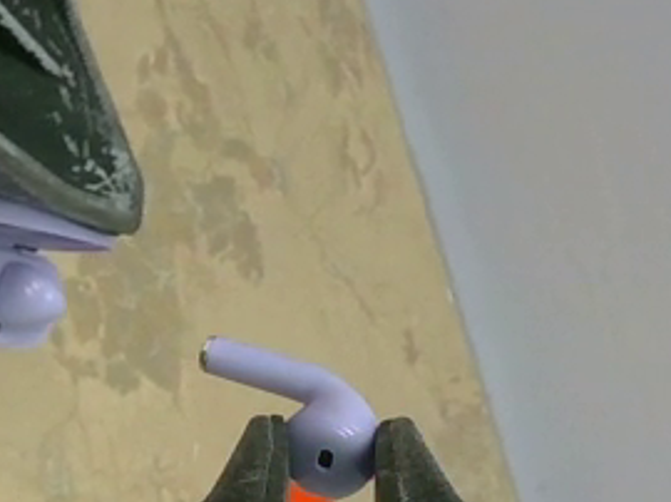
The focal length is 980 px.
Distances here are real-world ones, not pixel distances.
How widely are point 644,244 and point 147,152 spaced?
33.6cm

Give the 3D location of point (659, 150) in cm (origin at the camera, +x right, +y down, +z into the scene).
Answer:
(19.9, -6.1, 60.3)

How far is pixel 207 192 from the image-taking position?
1.603ft

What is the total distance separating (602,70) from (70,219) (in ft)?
1.573

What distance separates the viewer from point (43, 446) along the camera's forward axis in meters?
0.389

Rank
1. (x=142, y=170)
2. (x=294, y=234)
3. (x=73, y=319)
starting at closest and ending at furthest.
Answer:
(x=73, y=319) < (x=142, y=170) < (x=294, y=234)

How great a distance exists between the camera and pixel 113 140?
0.192m

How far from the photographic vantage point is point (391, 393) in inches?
23.66

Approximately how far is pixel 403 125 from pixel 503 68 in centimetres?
7.3

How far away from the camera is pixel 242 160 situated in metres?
0.512

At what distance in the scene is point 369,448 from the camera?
140 millimetres

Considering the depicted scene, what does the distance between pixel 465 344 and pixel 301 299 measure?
0.188 m

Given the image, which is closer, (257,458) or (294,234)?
(257,458)

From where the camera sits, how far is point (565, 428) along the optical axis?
711mm

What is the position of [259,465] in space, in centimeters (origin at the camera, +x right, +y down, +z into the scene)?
(-0.9, 2.6, 11.7)

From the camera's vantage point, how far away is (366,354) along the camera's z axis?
0.585 metres

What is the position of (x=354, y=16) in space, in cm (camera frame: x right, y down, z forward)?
(1.2, -14.5, 62.1)

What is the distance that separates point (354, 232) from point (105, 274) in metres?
0.197

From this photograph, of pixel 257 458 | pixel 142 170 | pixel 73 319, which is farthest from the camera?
pixel 142 170

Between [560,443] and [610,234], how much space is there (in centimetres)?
17.3

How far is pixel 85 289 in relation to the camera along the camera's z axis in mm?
417

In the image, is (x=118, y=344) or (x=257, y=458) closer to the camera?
(x=257, y=458)
